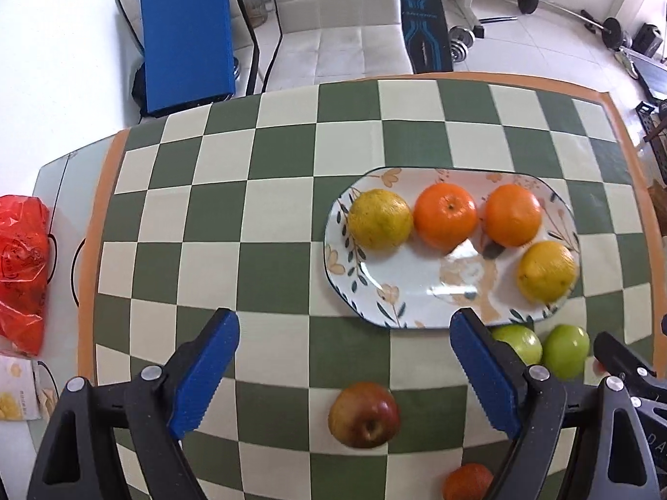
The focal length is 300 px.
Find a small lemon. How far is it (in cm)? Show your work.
Position in the image: (379, 221)
Edges: (347, 219), (412, 219)
Size in pixels = 412 - 347 = 65 px
Physical size ≈ 5.6 cm
Distance from the camera = focal length · physical size / size in pixels = 300 · 5.6 / 65 = 25.8 cm
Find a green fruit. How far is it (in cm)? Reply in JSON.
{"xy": [520, 338], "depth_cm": 21.9}
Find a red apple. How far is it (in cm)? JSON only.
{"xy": [363, 419], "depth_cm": 20.2}
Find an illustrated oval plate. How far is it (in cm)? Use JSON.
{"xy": [412, 285], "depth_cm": 27.8}
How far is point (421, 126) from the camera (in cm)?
33.8
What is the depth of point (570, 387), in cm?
6.1
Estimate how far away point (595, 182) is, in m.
0.297
